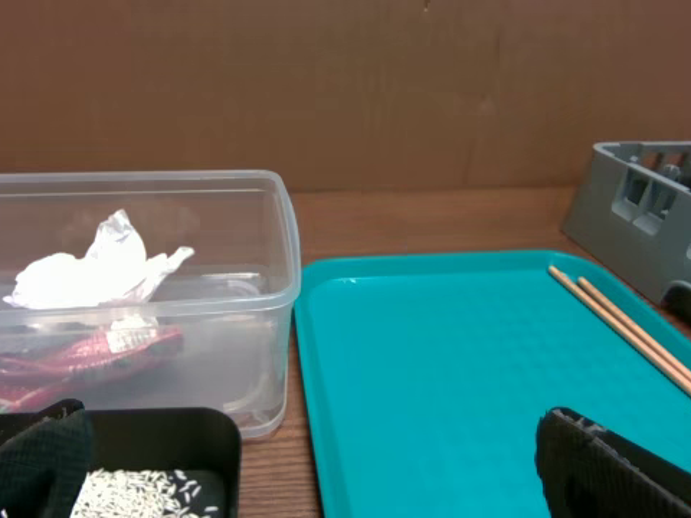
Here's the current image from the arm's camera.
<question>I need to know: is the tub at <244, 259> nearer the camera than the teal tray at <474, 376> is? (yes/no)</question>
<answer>No</answer>
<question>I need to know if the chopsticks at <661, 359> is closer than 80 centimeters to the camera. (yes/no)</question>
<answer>Yes</answer>
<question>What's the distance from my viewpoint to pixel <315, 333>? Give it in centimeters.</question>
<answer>Looks like 37.7 centimeters.</answer>
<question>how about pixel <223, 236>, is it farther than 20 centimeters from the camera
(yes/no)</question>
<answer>Yes</answer>
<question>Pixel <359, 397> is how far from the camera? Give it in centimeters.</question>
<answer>Maybe 32.2 centimeters.</answer>
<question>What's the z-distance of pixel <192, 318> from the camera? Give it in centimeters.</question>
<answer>About 23.3 centimeters from the camera.</answer>
